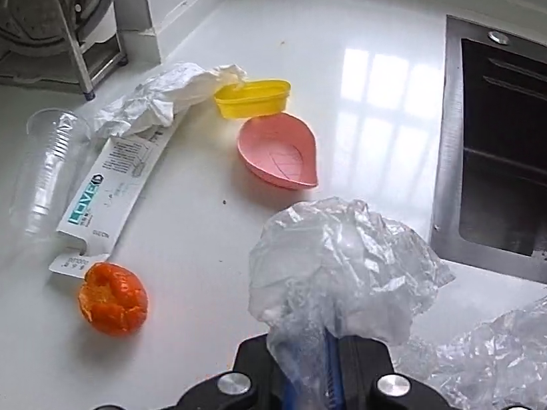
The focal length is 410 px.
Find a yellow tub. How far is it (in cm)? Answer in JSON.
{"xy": [254, 97], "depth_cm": 33.4}
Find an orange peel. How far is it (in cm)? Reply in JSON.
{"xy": [111, 297], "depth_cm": 22.5}
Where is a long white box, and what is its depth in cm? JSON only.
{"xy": [111, 182], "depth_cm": 29.6}
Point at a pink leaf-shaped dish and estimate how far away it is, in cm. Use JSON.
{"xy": [279, 161], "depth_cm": 33.0}
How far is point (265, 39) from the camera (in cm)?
47.7
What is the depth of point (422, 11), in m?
0.563
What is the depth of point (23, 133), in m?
0.363
